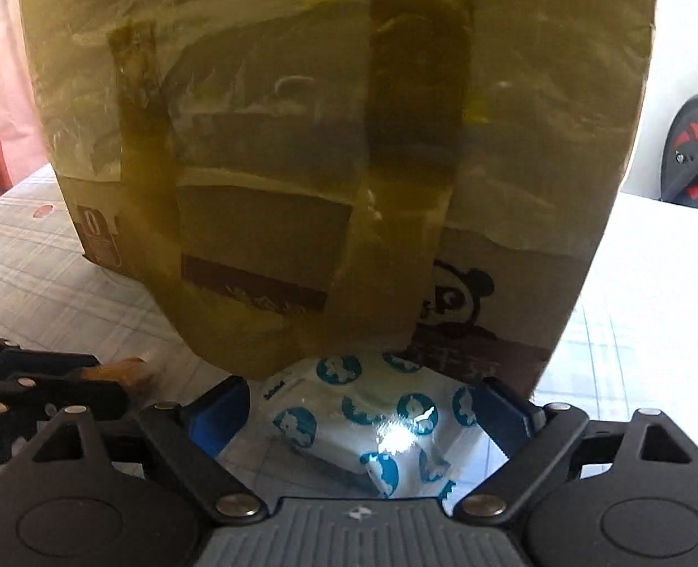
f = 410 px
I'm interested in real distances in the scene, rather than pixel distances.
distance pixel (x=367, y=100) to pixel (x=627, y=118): 7.3 cm
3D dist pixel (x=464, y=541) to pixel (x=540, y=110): 9.9 cm
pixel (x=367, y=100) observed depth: 11.1 cm
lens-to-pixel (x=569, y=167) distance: 10.1 cm
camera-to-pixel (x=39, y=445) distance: 6.4 cm
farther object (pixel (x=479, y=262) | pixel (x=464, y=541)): pixel (x=479, y=262)
